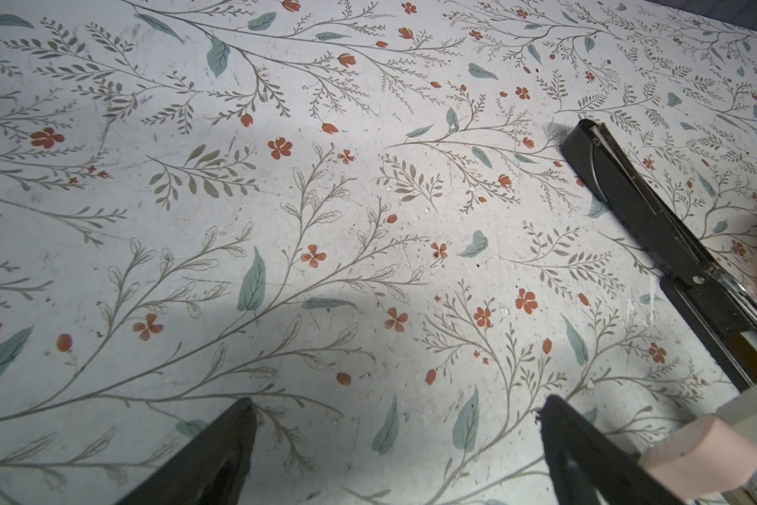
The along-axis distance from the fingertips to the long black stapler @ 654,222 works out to 15 centimeters.
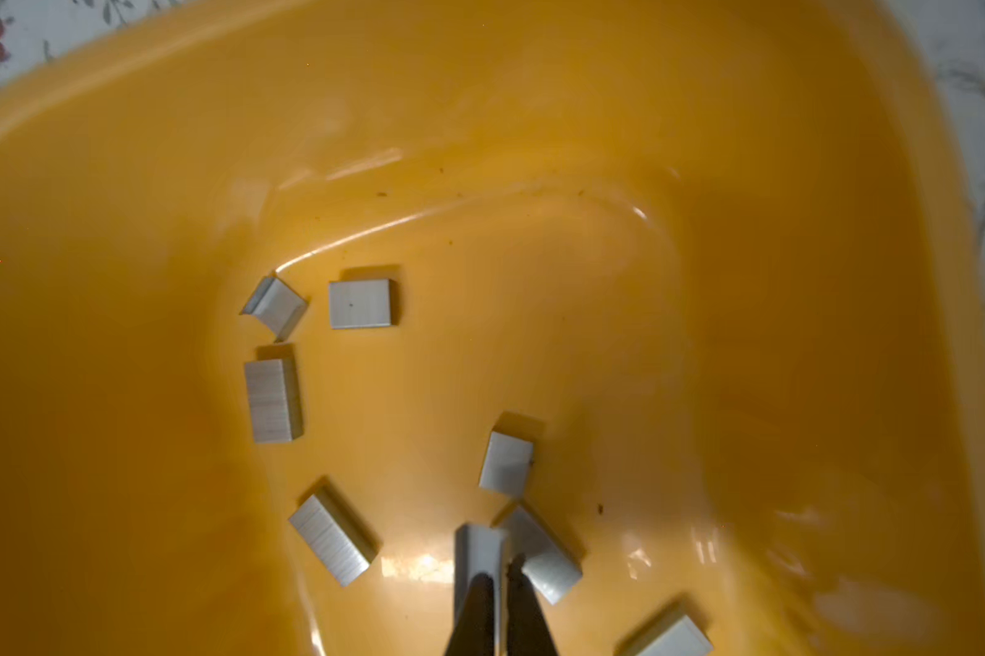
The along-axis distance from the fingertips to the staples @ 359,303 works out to 5 centimeters.
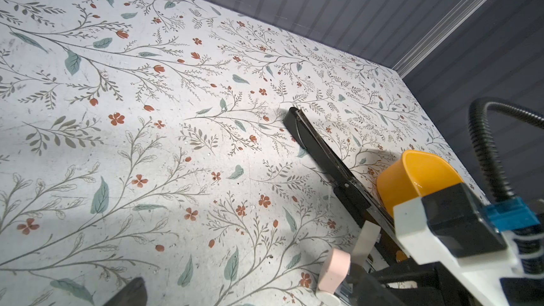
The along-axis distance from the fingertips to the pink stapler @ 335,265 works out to 7 centimeters.
